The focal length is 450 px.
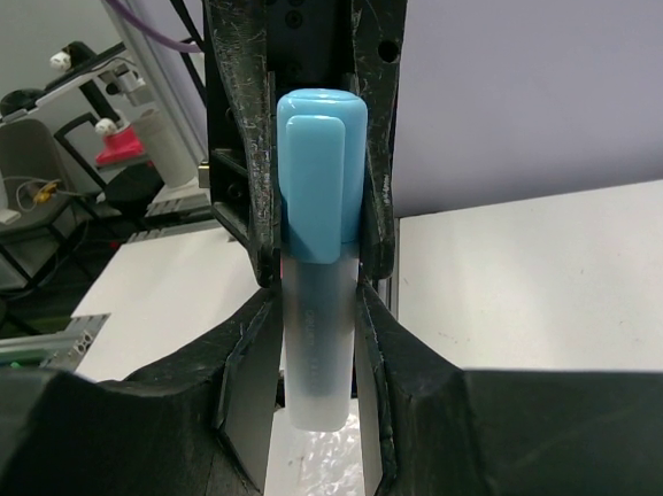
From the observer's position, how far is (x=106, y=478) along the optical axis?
45mm

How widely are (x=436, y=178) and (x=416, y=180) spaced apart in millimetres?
34

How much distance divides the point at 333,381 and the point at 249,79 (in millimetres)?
106

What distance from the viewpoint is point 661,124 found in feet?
2.214

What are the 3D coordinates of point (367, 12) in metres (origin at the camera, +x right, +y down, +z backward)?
(0.013, -0.084, -0.156)

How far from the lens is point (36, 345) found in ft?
2.536

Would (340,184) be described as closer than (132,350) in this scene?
Yes

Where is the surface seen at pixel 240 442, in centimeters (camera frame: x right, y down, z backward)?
(-1.7, 3.7, -8.7)

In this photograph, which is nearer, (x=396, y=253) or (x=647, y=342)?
(x=647, y=342)

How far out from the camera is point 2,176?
250.0 centimetres

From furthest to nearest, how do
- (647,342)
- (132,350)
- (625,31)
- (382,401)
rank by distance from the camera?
(132,350), (625,31), (647,342), (382,401)

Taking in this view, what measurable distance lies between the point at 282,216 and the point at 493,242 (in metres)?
0.613

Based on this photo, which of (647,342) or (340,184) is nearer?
(340,184)

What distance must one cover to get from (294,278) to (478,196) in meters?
0.721

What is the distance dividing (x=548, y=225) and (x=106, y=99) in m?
1.265

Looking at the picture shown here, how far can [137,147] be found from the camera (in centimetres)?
134.3

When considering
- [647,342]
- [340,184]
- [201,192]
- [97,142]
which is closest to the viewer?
[340,184]

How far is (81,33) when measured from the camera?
81.85 inches

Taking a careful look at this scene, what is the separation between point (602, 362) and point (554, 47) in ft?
1.420

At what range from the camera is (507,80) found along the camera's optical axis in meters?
0.662

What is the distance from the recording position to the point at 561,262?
61.6 cm

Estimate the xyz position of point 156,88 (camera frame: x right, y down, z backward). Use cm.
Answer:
(-27.7, -25.2, -70.6)

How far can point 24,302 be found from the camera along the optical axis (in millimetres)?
2494
